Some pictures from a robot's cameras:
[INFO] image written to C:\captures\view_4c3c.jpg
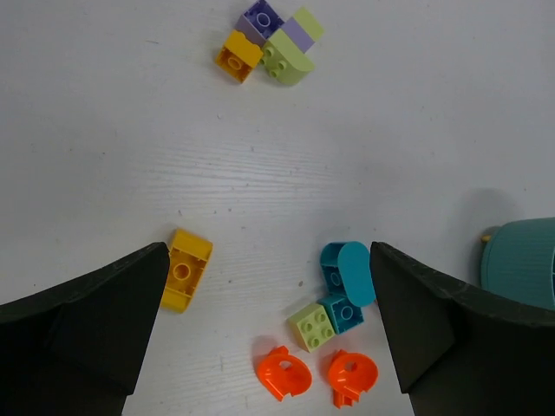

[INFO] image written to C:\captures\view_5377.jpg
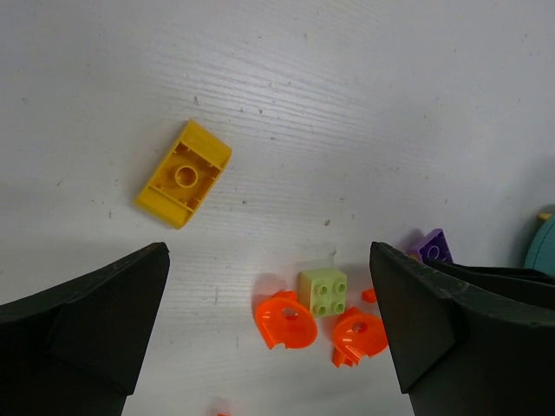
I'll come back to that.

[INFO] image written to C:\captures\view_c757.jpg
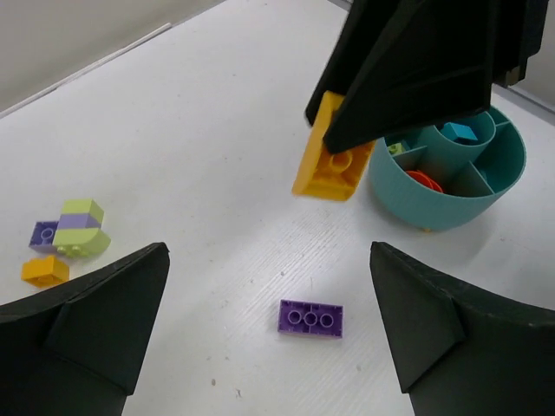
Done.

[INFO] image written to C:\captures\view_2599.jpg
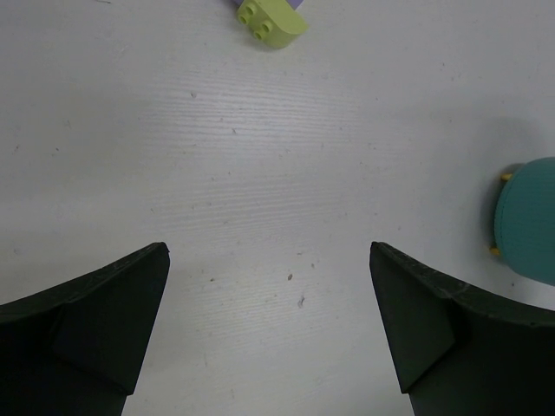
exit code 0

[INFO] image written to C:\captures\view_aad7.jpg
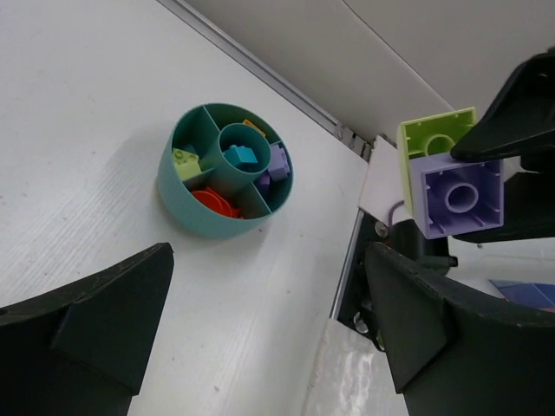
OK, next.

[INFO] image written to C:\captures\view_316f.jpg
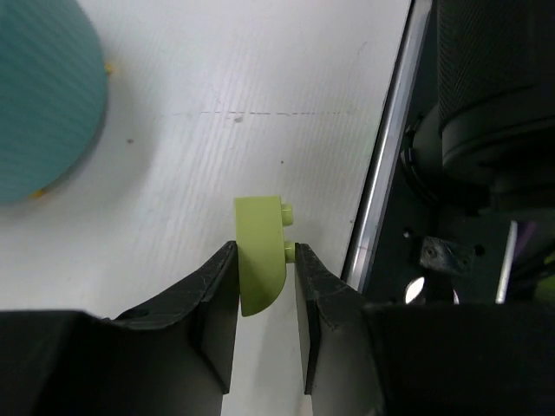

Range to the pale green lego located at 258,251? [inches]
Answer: 5.5
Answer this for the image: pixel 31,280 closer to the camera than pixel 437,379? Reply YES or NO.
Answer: NO
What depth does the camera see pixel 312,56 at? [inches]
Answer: 8.3
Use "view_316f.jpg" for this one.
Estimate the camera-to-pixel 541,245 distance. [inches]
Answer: 7.5
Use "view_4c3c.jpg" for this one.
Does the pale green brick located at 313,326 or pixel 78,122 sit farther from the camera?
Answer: pale green brick located at 313,326
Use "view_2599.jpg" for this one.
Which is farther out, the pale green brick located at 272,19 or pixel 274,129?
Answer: pixel 274,129
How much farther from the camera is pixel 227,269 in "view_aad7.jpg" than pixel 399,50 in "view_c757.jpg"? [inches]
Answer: 11.1
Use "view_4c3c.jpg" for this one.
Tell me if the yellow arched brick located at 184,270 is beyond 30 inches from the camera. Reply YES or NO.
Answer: NO
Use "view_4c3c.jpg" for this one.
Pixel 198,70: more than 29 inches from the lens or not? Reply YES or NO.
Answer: NO
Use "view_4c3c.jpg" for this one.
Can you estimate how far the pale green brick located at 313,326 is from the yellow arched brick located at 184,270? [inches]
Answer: 5.0
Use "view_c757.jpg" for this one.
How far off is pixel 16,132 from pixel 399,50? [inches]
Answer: 21.4
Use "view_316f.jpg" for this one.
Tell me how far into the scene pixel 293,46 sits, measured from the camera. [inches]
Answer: 8.4
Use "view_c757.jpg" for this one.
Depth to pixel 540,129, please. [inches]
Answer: 19.2
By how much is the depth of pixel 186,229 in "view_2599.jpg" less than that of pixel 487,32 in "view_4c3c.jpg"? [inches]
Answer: 9.0
